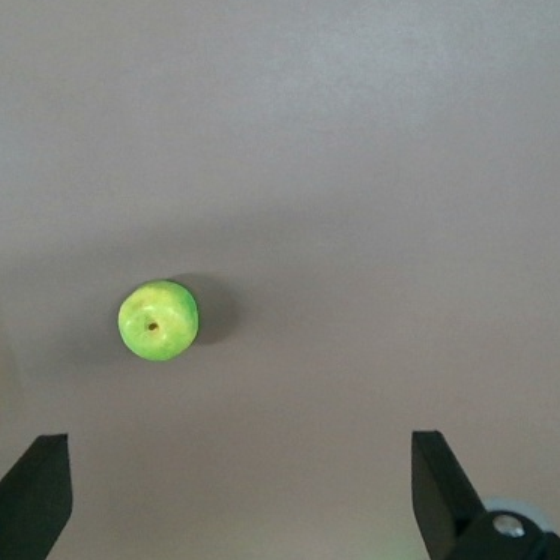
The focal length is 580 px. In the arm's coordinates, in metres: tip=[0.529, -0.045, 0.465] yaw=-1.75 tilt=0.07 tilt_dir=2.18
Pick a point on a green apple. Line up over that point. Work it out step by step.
Green apple: at (158, 320)
Spot straight below the gripper: (285, 217)
Offset right in the picture ≈ -0.124 m
Offset up in the picture ≈ -0.093 m
Picture right, in the arm's axes = (cos(yaw), sin(yaw)) = (cos(-1.75), sin(-1.75)) = (-0.178, -0.984)
Picture up, in the arm's axes = (-sin(yaw), cos(yaw)) = (0.984, -0.178)
Move = offset right × picture right + offset up × picture up = -0.124 × (-0.178, -0.984) + (-0.093) × (0.984, -0.178) = (-0.069, 0.139) m
Target = tip + move = (0.529, -0.045) + (-0.069, 0.139) = (0.460, 0.094) m
Distance to move = √((-0.069)² + 0.139²) = 0.155 m
Lined up before moving (within 0.02 m)? 0.155 ≥ 0.02, so no
